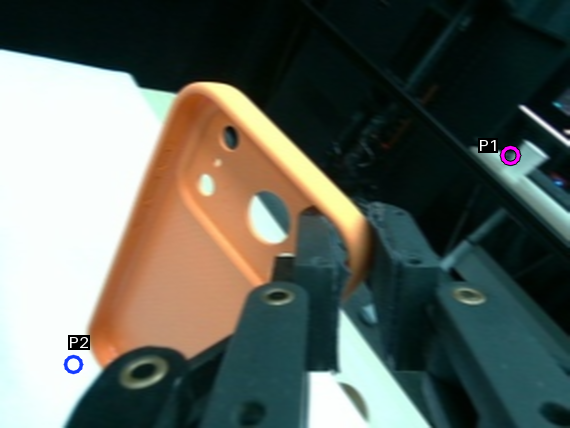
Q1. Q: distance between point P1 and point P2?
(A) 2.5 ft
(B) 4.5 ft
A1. B

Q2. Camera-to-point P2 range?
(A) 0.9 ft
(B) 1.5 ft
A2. A

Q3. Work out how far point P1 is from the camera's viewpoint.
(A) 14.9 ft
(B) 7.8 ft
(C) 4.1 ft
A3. C

